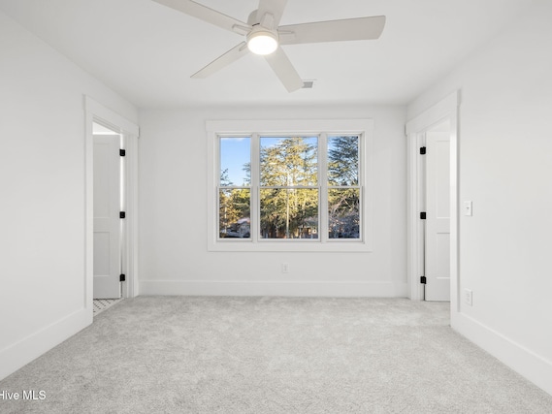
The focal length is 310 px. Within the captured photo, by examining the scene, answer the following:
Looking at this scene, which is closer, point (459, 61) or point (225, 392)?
point (225, 392)

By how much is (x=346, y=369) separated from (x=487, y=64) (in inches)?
101

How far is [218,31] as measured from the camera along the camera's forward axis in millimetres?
2274

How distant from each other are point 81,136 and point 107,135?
3.31 ft

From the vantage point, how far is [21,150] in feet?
7.16

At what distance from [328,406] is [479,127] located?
7.85 feet

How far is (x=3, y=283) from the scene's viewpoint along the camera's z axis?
2033 mm

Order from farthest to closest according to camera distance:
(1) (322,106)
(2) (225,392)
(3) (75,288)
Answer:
(1) (322,106) > (3) (75,288) > (2) (225,392)

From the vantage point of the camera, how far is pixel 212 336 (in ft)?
8.78

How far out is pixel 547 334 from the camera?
1.96m

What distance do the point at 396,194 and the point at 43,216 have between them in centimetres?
374

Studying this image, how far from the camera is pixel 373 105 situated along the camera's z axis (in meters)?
3.94

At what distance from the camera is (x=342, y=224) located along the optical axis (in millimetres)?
4152

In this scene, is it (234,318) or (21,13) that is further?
(234,318)

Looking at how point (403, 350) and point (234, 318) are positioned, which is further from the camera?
point (234, 318)

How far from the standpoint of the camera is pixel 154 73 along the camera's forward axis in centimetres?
297

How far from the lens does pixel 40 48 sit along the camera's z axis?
7.70 ft

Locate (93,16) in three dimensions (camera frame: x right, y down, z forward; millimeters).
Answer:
(-1257, -1309, 2079)

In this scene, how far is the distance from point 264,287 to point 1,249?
2699mm

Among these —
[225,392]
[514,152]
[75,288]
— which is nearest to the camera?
[225,392]

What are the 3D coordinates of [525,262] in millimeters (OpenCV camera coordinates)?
(1679, 373, 2118)

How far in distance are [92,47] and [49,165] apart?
1.03 metres

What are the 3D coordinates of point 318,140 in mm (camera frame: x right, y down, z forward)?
(567, -897, 4131)
